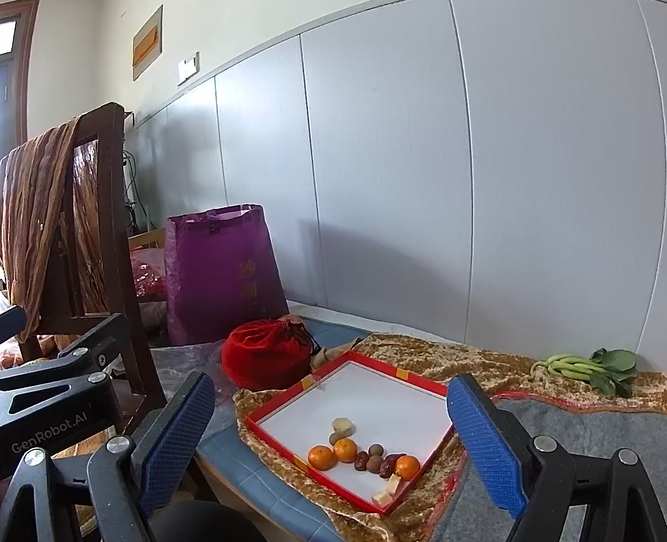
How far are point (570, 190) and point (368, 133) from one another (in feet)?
1.42

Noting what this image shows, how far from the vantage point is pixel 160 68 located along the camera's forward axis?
1.13 m

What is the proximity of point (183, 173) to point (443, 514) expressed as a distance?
1345 millimetres

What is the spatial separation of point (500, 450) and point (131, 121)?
6.509 ft

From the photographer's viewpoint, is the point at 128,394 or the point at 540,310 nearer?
the point at 128,394

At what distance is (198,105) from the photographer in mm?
1022

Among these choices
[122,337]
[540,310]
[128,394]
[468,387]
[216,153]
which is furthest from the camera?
[216,153]

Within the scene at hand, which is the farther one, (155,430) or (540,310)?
(540,310)

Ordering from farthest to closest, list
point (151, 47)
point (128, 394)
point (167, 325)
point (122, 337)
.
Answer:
point (151, 47) → point (167, 325) → point (128, 394) → point (122, 337)

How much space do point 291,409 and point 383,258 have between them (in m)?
0.40

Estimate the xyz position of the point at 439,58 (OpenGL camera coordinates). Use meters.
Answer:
(0.207, 0.417, -0.530)

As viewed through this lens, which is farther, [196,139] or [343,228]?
[196,139]

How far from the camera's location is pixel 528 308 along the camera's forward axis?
57.4cm

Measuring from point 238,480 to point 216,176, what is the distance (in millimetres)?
949

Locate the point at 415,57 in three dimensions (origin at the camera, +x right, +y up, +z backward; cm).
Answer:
(16.6, 43.2, -55.7)

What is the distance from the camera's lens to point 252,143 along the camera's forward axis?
0.91 m

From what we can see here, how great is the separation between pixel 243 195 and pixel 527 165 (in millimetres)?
801

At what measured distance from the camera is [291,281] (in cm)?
97.4

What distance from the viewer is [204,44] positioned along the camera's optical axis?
36.31 inches

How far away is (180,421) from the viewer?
89 mm

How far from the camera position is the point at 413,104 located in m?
0.60

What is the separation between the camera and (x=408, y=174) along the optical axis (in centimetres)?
65.6

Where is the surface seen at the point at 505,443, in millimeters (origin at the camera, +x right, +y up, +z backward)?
(50, -50, -78)
